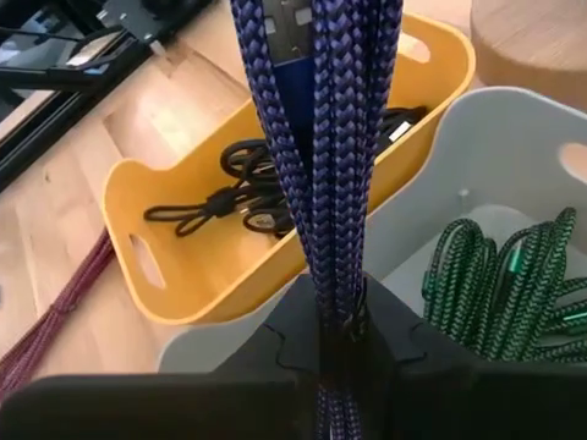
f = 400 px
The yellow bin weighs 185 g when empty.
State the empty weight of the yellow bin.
185 g
Guess how far point (5, 357) is from the lens. Measure in cm. No need to be exact. Return JSON.
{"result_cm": 31}
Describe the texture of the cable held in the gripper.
It has a braided, woven texture.
Which of the grey bin seen at (515, 159) and point (116, 265) is the camera farther from? Return JSON.
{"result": "point (116, 265)"}
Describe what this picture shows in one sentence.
A gripper holds a bundled purple braided cable above a wooden surface, with a yellow bin containing black cables and a grey bin containing green braided cables below.
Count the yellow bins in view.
There is one yellow bin.
